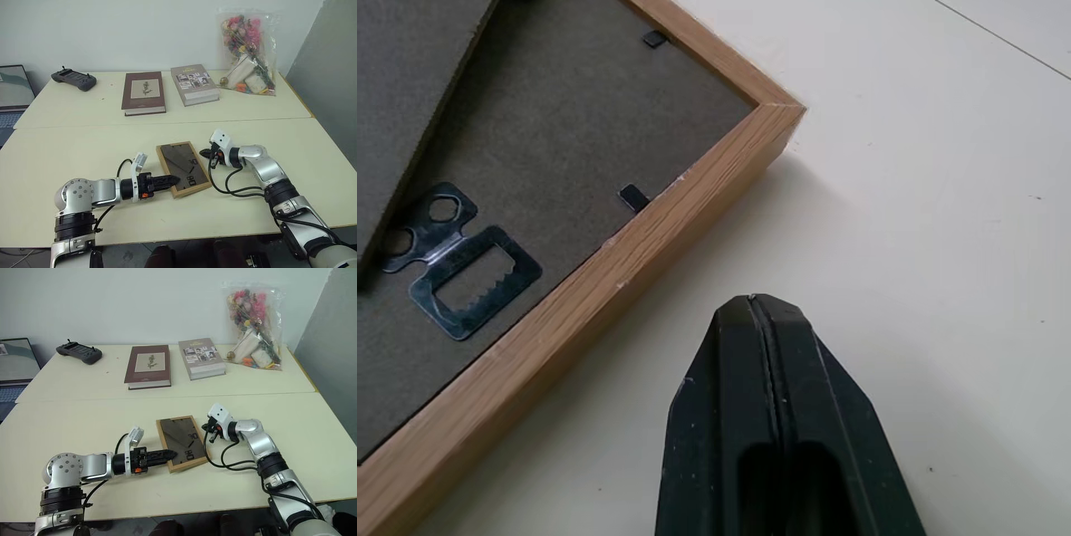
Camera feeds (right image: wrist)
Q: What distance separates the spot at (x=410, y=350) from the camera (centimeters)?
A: It's 8.6 cm away.
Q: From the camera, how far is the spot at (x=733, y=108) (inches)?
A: That's 4.8 in.
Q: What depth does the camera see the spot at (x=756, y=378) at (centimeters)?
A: Roughly 6.4 cm from the viewpoint.
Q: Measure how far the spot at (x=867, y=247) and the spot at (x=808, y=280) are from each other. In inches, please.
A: That's roughly 0.9 in.
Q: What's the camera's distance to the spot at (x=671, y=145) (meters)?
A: The camera is 0.115 m from the spot at (x=671, y=145).
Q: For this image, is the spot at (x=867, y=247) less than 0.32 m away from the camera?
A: Yep.
